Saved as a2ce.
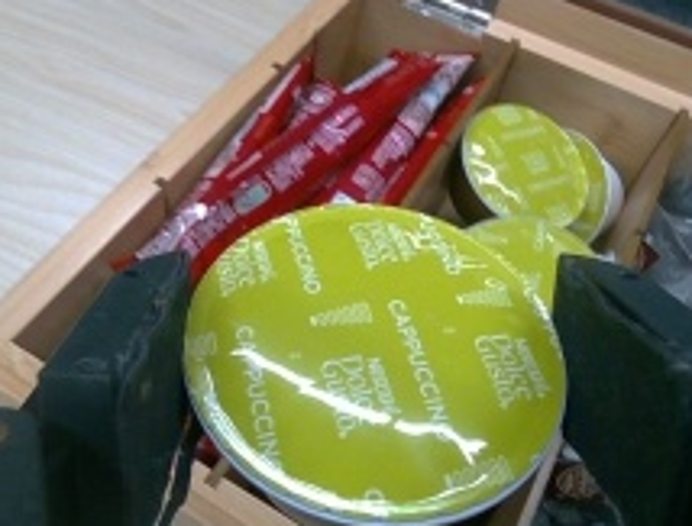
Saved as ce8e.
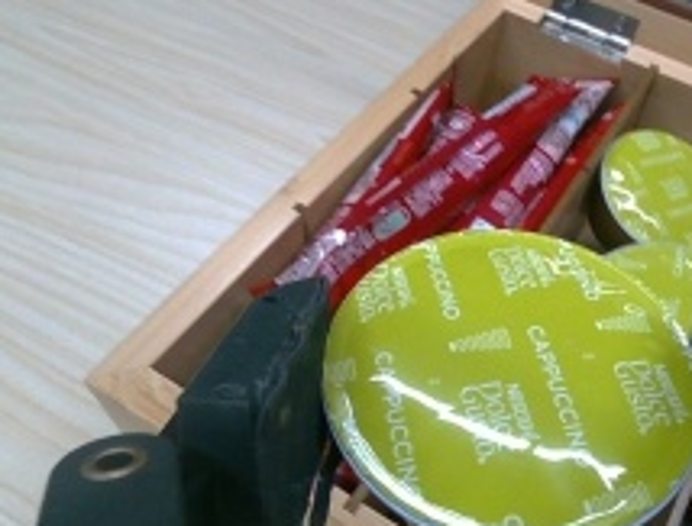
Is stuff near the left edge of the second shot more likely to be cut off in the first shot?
Yes.
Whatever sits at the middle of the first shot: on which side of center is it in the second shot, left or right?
Right.
